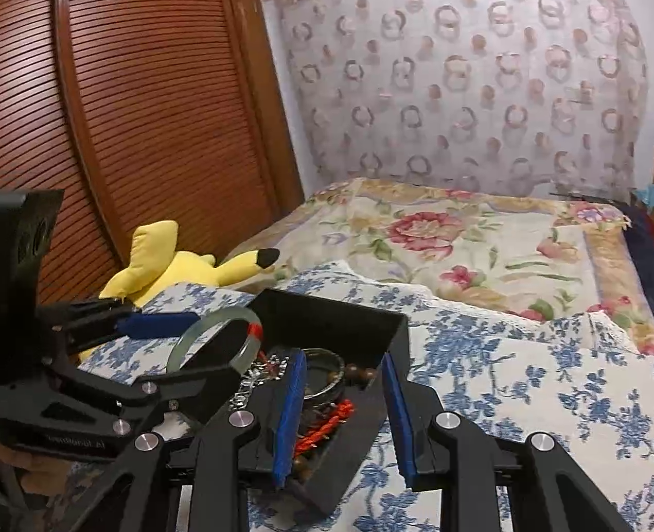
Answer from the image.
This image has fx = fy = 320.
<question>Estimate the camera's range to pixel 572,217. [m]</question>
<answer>0.870</answer>
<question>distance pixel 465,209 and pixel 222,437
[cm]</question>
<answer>117.1</answer>
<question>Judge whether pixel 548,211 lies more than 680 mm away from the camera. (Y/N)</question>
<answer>Y</answer>
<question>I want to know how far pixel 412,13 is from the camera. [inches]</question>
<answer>54.2</answer>
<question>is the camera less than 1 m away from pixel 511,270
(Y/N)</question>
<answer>Y</answer>
